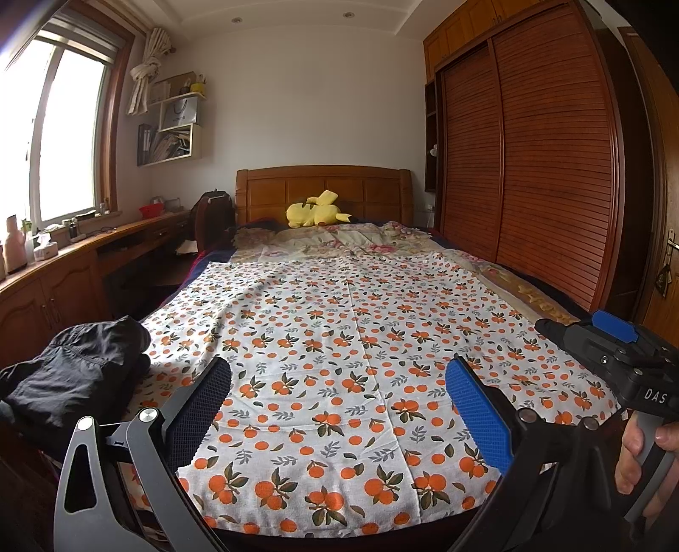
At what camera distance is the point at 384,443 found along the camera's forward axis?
1.109ft

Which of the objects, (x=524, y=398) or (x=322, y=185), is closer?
(x=524, y=398)

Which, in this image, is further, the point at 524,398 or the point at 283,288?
the point at 283,288

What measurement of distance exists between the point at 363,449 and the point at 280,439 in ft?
0.416

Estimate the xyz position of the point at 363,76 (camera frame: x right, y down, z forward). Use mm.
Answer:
(221, -1864, 1768)

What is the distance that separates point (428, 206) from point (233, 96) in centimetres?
203.1

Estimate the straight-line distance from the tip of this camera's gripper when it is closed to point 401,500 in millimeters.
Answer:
271

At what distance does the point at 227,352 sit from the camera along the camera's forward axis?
1.861 ft

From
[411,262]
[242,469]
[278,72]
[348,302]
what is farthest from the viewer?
[278,72]

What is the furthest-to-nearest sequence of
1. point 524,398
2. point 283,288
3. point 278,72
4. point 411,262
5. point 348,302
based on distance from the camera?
point 278,72 → point 411,262 → point 283,288 → point 348,302 → point 524,398

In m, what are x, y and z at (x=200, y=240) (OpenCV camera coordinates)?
(-0.777, -0.256, 1.314)

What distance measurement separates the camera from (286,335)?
0.644m

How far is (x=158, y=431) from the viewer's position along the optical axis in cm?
6.0

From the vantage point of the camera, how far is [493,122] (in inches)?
40.85

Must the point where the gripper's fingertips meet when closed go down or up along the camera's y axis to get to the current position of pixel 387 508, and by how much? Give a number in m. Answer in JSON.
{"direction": "down", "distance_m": 0.238}

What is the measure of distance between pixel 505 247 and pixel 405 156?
53.59 inches

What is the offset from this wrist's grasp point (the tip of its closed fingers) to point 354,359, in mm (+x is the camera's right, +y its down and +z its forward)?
(36, 124, 420)

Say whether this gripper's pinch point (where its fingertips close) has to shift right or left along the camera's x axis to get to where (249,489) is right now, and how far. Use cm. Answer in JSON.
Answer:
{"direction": "left", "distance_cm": 11.6}

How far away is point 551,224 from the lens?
800 millimetres

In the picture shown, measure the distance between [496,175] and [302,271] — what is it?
1143mm

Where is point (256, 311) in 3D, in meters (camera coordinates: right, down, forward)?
(-0.249, 0.076, 0.772)

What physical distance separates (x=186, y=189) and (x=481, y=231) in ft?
7.643

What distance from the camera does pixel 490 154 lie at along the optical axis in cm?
114.5

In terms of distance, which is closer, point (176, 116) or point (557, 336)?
point (557, 336)

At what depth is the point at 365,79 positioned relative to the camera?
5.833 ft

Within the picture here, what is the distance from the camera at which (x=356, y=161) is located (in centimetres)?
205.0

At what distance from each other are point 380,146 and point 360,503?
2343 mm
